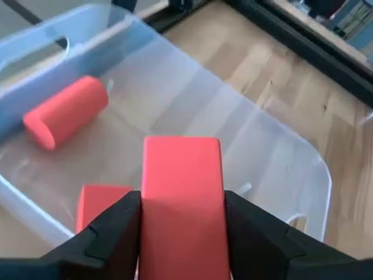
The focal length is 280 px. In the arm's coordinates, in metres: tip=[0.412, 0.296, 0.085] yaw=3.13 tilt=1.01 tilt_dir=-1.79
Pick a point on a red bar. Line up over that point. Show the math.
Red bar: pixel (181, 202)
Spot straight below the gripper: (183, 205)
Gap right in the picture ≈ -0.006 m
Gap up in the picture ≈ -0.005 m
Picture right, in the arm's axes = (cos(yaw), sin(yaw)) = (cos(3.13), sin(3.13)) = (-1.000, 0.012)
Picture up, in the arm's axes = (-sin(yaw), cos(yaw)) = (-0.012, -1.000)
Move = gap right × picture right + gap up × picture up = -0.006 × (-1.000, 0.012) + (-0.005) × (-0.012, -1.000) = (0.006, 0.005) m
Target = tip + move = (0.412, 0.296) + (0.006, 0.005) = (0.418, 0.301) m
Distance to move = √(0.006² + 0.005²) = 0.008 m
Lined up to begin with (within 0.02 m)? 0.008 < 0.02, so yes
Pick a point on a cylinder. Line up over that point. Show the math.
Cylinder: pixel (65, 110)
Spot straight below the gripper: (183, 205)
Gap right in the picture ≈ -0.059 m
Gap up in the picture ≈ 0.093 m
Picture right, in the arm's axes = (cos(yaw), sin(yaw)) = (cos(3.13), sin(3.13)) = (-1.000, 0.012)
Picture up, in the arm's axes = (-sin(yaw), cos(yaw)) = (-0.012, -1.000)
Move = gap right × picture right + gap up × picture up = -0.059 × (-1.000, 0.012) + 0.093 × (-0.012, -1.000) = (0.058, -0.094) m
Target = tip + move = (0.412, 0.296) + (0.058, -0.094) = (0.470, 0.202) m
Distance to move = √(0.058² + (-0.094)²) = 0.110 m
Lined up to begin with (within 0.02 m)? 0.110 ≥ 0.02, so no
